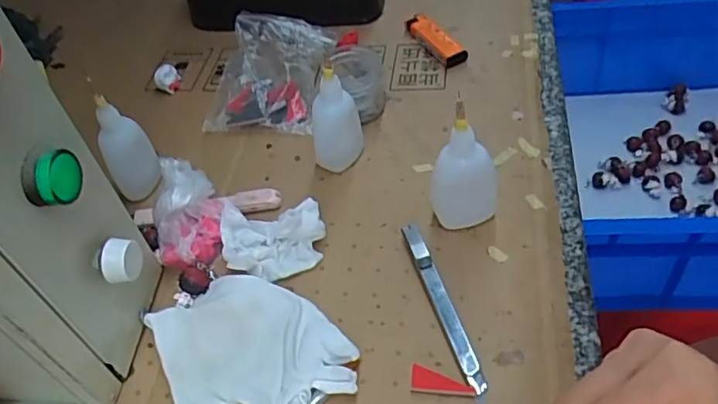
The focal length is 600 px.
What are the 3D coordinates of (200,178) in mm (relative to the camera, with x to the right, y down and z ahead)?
(-120, -18, 451)

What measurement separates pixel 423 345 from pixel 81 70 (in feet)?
1.674

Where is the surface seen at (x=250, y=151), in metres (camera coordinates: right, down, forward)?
(-0.096, -0.045, 0.523)

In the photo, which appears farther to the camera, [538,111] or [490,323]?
[538,111]

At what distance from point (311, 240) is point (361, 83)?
147 millimetres

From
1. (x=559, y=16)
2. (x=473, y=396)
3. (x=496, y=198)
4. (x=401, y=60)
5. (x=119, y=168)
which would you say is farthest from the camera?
(x=559, y=16)

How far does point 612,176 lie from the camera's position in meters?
0.749

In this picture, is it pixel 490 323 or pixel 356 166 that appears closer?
pixel 490 323

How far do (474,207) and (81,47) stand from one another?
505 mm

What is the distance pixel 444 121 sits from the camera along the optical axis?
1.630ft

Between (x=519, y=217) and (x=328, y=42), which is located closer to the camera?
(x=519, y=217)

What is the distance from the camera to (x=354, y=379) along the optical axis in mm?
346

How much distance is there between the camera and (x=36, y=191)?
29.1cm

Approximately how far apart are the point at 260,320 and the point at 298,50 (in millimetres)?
300

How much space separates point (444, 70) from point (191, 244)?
0.920 ft

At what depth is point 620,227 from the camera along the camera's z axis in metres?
0.556

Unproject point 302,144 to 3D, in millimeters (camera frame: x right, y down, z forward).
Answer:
(-49, -50, 511)

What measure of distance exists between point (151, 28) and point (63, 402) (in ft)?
1.512

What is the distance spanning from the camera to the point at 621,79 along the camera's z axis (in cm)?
86.1

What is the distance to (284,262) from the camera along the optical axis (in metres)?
0.418

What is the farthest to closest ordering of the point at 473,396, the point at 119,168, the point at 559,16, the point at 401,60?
1. the point at 559,16
2. the point at 401,60
3. the point at 119,168
4. the point at 473,396

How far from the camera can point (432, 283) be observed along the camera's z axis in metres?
0.387

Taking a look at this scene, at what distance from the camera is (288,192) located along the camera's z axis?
0.477m
